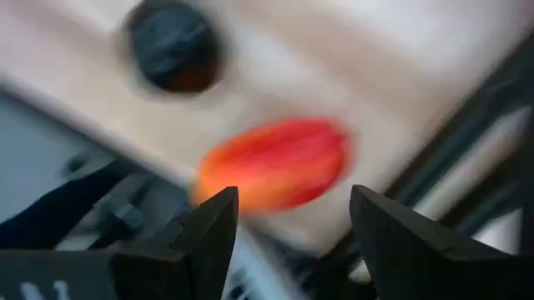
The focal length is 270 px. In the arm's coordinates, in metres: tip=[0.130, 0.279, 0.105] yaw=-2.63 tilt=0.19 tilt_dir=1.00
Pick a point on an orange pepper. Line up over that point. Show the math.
Orange pepper: pixel (275, 162)
Where the gripper would land: (307, 132)
Gap right in the image ≈ -0.017 m
Gap up in the image ≈ -0.014 m
Image right, in the arm's axes = (cos(yaw), sin(yaw)) = (cos(-2.63), sin(-2.63)) = (-0.872, -0.490)
Image up, in the arm's axes = (-sin(yaw), cos(yaw)) = (0.490, -0.872)
Move = gap right × image right + gap up × image up = -0.017 × (-0.872, -0.490) + (-0.014) × (0.490, -0.872) = (0.008, 0.021) m
Goal = tip + move = (0.130, 0.279) + (0.008, 0.021) = (0.138, 0.300) m
Distance to move = √(0.008² + 0.021²) = 0.022 m
Lined up before moving (within 0.02 m)? 0.022 ≥ 0.02, so no
